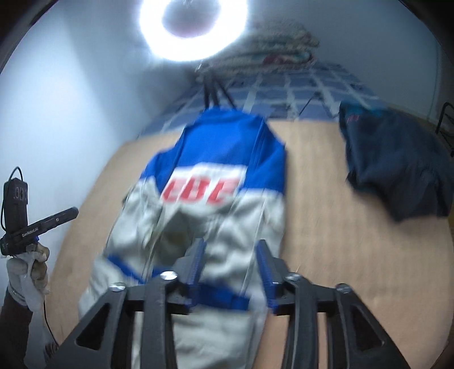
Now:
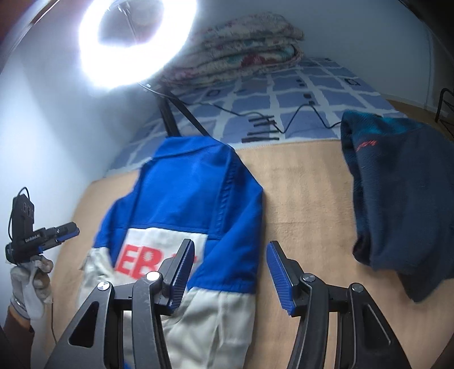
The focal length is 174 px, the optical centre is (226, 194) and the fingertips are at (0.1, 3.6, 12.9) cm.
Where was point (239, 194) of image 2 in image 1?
[268, 146]
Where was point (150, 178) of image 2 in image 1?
[193, 136]
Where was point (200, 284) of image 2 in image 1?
[247, 190]
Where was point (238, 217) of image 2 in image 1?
[268, 158]
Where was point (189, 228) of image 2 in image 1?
[233, 164]
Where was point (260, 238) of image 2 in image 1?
[284, 171]
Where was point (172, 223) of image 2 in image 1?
[218, 161]
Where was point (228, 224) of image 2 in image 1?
[262, 162]
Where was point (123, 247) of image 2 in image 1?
[171, 180]
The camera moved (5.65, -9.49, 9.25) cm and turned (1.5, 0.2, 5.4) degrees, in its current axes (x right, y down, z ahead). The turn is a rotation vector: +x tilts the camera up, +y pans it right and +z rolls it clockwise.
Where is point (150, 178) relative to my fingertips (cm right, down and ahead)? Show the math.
In image 1: (193, 136)
Lens distortion: too large to triangulate
Depth: about 31.9 cm
Right of the camera: about -14.9 cm
Down from the camera: about -3.1 cm
Offset = (right, down, depth) - fingertips = (-14.9, -3.1, 31.9) - (0.1, 3.6, 12.9) = (-15.0, -6.7, 19.0) cm
Would the fingertips close on that exact spot? no
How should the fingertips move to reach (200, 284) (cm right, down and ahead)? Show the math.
In image 1: (247, 190)
Lens distortion: too large to triangulate
Depth: about 16.3 cm
Right of the camera: about -2.7 cm
Down from the camera: about 9.4 cm
Offset = (right, down, depth) - fingertips = (-2.7, 9.4, 16.3) - (0.1, 3.6, 12.9) = (-2.8, 5.8, 3.4) cm
Would the fingertips close on that exact spot? no
